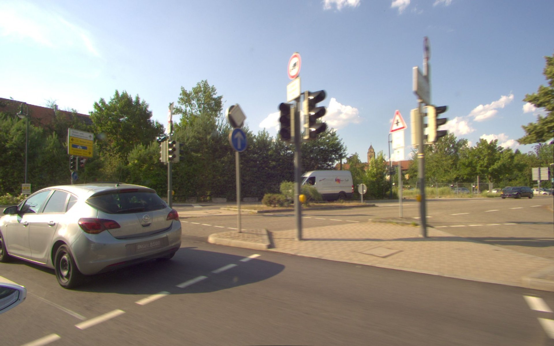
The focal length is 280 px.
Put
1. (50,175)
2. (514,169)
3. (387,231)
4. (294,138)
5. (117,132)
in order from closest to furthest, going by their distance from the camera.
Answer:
(294,138) → (387,231) → (50,175) → (117,132) → (514,169)

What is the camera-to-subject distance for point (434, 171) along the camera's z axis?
182 ft

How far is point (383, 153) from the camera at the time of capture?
2982 centimetres

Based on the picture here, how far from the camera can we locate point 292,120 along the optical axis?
23.0 feet

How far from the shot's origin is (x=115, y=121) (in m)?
36.8

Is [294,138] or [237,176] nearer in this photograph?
[294,138]

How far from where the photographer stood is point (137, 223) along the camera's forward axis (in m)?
4.04

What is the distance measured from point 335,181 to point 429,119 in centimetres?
1604

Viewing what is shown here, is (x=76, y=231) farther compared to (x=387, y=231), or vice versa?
(x=387, y=231)

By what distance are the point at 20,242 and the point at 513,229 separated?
12342 mm

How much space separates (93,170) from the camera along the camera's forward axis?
877 inches

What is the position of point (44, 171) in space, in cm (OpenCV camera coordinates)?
(-1809, -48, 2205)

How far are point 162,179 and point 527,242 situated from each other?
2217 centimetres

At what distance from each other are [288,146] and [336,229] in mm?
3191

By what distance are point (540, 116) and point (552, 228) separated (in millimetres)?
10495

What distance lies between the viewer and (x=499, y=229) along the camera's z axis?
878 centimetres

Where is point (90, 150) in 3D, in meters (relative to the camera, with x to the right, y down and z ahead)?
(-14.20, -2.05, 21.52)

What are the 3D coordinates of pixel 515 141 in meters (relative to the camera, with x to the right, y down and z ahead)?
(15.02, -2.25, 17.84)

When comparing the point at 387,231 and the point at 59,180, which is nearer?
the point at 387,231

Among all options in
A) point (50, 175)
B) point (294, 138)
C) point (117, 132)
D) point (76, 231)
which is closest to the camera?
point (76, 231)

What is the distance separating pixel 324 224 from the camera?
9994mm

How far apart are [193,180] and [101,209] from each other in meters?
20.1

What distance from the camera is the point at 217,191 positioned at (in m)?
24.0
